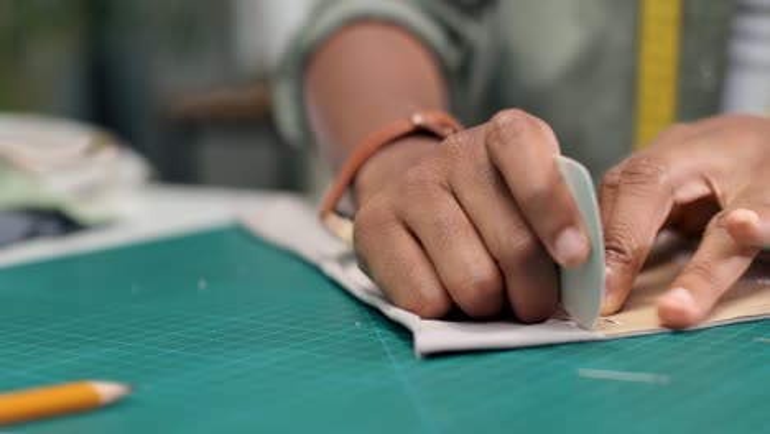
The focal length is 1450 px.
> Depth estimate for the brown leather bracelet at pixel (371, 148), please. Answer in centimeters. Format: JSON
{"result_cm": 65.5}
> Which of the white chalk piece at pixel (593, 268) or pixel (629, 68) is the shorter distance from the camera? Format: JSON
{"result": "white chalk piece at pixel (593, 268)"}
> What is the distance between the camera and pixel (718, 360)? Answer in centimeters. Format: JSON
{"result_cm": 49.6}
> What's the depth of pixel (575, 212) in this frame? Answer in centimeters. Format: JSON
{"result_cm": 49.1}
